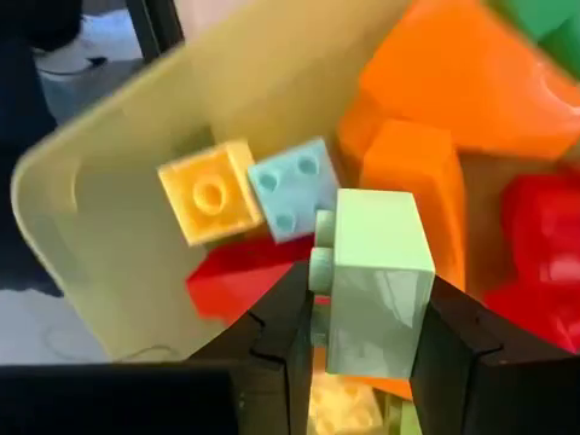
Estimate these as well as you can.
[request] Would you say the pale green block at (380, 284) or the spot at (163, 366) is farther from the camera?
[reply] pale green block at (380, 284)
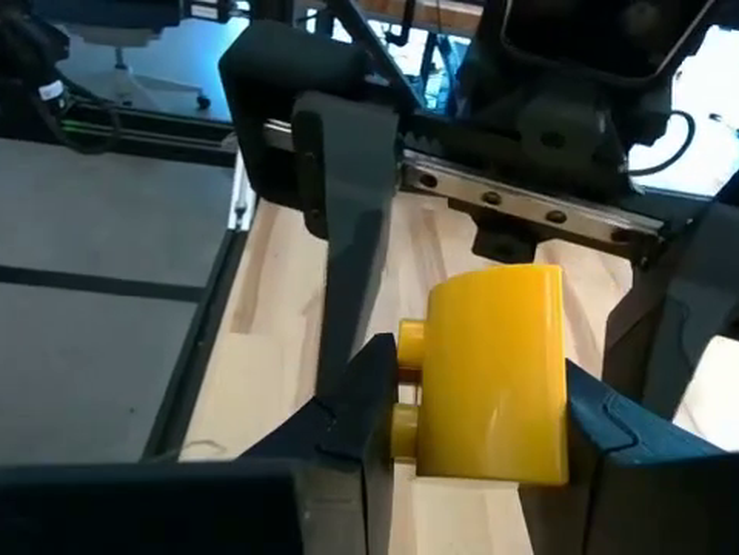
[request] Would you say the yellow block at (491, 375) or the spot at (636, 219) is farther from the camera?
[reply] spot at (636, 219)
